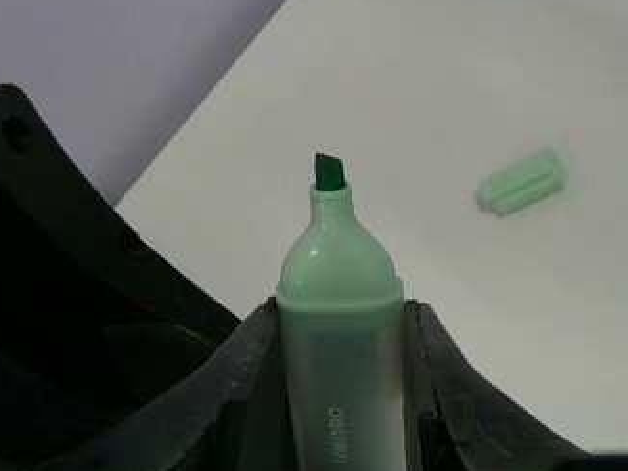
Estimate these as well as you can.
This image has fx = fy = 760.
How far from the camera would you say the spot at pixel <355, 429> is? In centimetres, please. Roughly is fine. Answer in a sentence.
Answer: The depth of the spot at pixel <355, 429> is 14 centimetres.
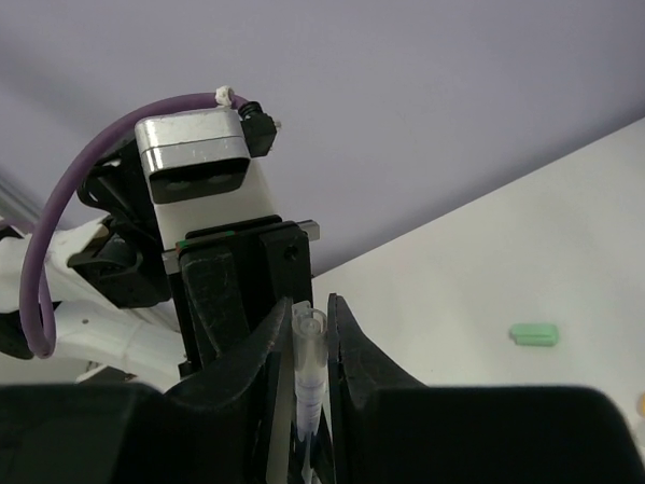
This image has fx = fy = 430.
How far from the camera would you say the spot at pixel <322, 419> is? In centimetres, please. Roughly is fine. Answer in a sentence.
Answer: The depth of the spot at pixel <322, 419> is 19 centimetres.
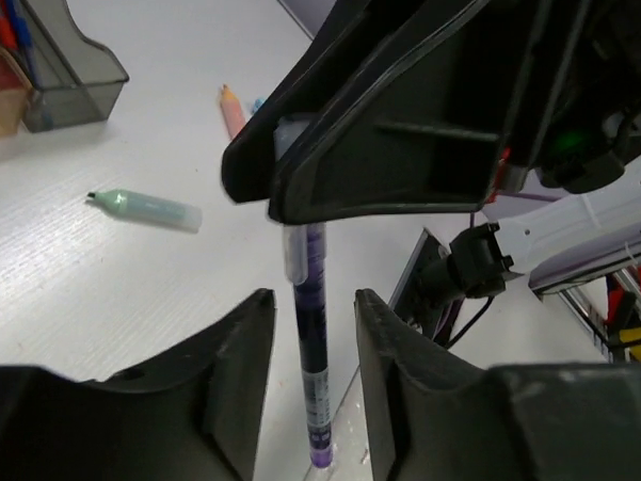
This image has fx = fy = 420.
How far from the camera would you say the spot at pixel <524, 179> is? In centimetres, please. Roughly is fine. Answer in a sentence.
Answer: The depth of the spot at pixel <524, 179> is 15 centimetres.
